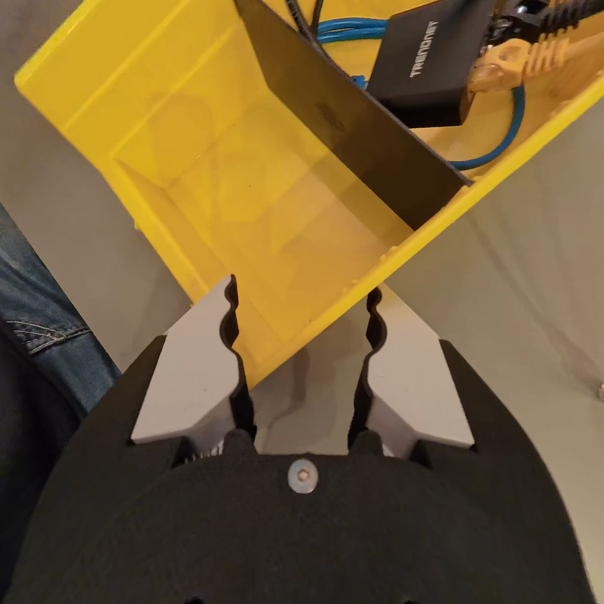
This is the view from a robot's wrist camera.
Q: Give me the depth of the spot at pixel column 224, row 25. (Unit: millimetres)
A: 170
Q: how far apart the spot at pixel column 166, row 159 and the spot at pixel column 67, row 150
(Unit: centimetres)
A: 15.1
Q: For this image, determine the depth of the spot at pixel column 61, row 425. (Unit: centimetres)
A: 21.9
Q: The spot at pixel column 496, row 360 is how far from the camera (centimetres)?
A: 16.9
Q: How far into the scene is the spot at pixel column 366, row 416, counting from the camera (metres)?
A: 0.074
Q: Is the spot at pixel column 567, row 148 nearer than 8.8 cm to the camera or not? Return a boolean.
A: false
